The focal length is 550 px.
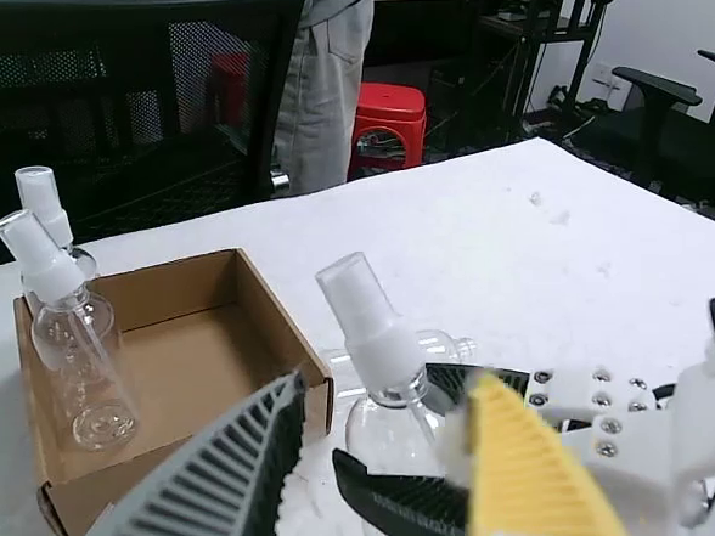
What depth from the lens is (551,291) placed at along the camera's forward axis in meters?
0.49

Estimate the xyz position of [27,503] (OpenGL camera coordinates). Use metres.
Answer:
(-0.190, -0.136, -0.312)

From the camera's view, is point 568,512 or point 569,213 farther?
point 569,213

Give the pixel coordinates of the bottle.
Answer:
(384,446)

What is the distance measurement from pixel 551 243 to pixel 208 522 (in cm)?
51.2

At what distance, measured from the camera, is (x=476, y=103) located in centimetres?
216.1

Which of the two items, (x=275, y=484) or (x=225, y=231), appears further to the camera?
(x=225, y=231)

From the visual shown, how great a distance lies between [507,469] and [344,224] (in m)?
0.45

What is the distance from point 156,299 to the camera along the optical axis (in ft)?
1.31

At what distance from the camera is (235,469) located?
98mm

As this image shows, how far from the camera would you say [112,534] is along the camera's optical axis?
83 millimetres

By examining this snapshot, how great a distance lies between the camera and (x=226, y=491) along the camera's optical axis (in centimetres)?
9.3

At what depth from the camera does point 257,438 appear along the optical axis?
105 millimetres

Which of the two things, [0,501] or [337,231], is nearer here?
[0,501]

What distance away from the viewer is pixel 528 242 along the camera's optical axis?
54.6cm

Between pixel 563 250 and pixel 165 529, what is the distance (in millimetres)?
513

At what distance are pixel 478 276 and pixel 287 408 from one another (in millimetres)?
399

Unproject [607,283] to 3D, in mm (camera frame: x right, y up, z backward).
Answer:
(225, -14, -510)
